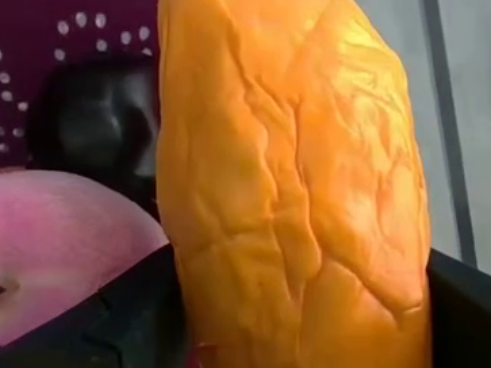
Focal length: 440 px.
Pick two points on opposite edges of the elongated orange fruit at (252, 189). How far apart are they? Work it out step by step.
Physical span ≈ 5.0 cm
Edge pixels: (158, 192), (423, 185)
Span in the image = sqrt((423 - 158)^2 + (192 - 185)^2) = 265 px
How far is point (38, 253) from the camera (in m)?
0.099
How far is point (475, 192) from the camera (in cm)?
162.8
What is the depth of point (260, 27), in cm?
8.0
